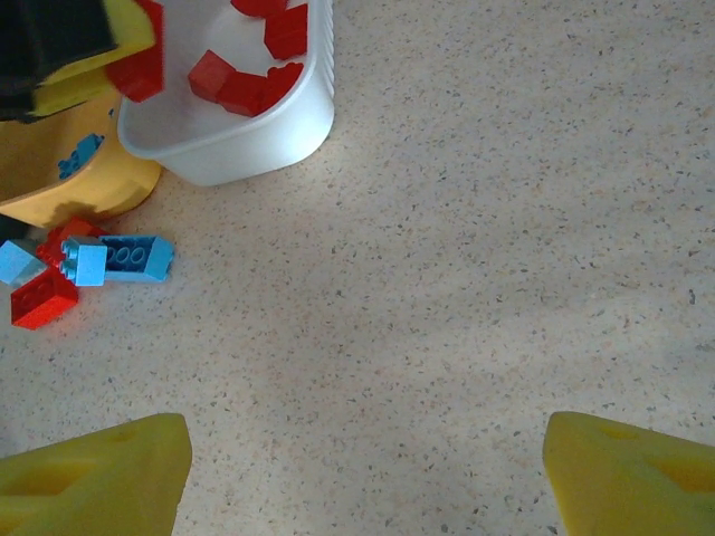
which one closer to gripper, the yellow tub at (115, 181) or the light blue brick at (20, 267)? Closest is the yellow tub.
